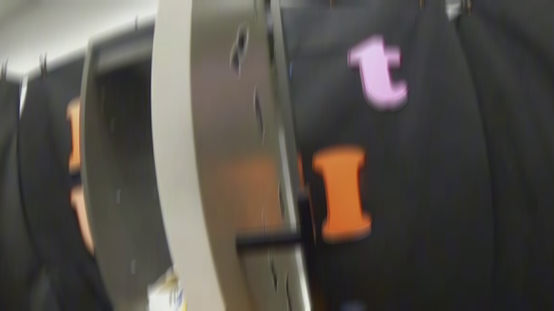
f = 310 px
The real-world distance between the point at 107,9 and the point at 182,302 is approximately 71.6 inches.
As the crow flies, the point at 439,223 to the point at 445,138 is 13.4 inches.
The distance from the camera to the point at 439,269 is 35.6 inches.
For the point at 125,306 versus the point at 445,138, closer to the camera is the point at 125,306.
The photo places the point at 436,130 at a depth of 38.5 inches.
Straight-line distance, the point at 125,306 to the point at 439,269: 38.1 inches.
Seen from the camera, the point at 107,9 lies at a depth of 56.8 inches.
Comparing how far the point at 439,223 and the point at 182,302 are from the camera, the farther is the point at 439,223.
